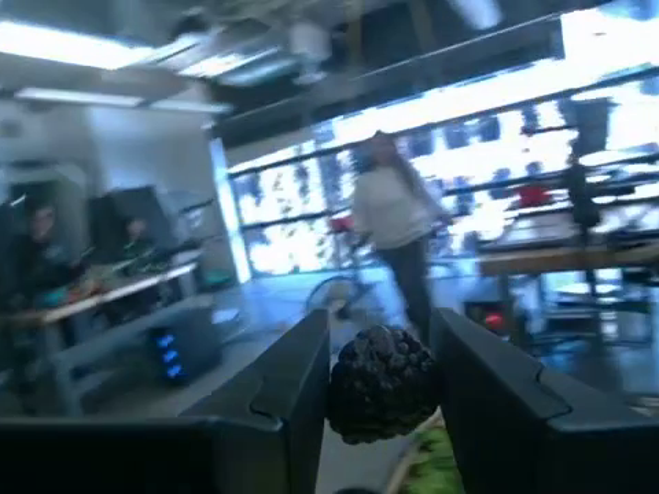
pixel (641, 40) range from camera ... 3488 mm
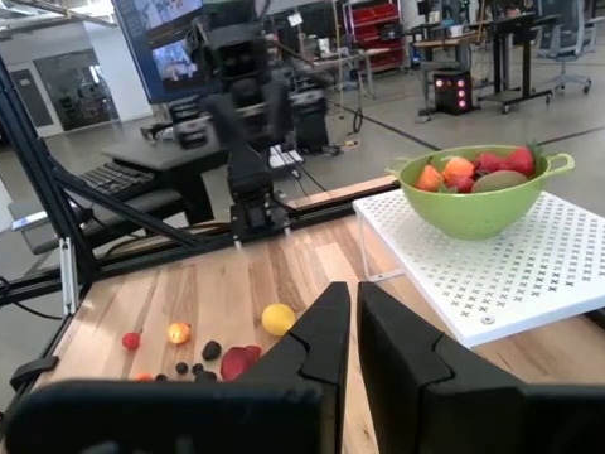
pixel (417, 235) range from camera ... 466 mm
